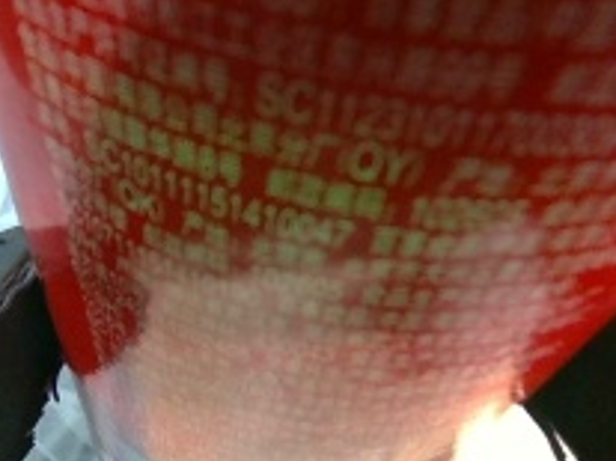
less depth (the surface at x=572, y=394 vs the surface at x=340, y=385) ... The surface at x=340, y=385.
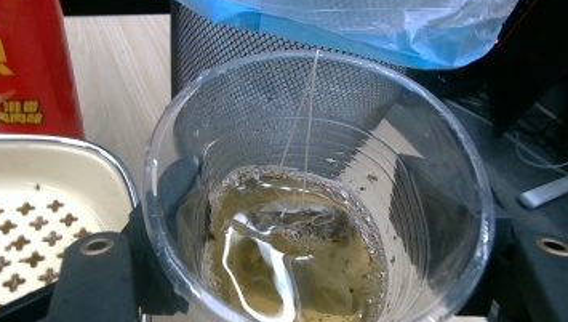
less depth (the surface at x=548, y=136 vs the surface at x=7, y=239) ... The surface at x=7, y=239.
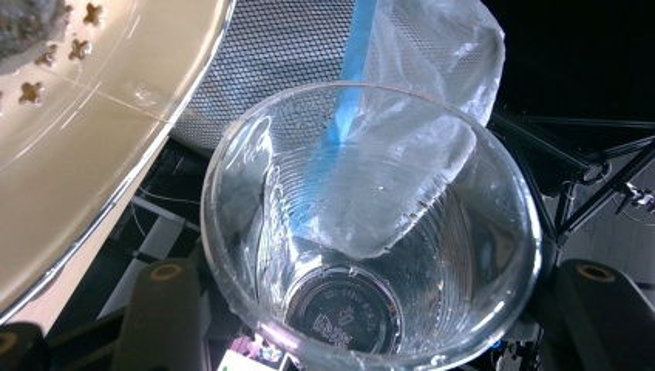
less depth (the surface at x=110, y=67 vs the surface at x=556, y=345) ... The surface at x=556, y=345.
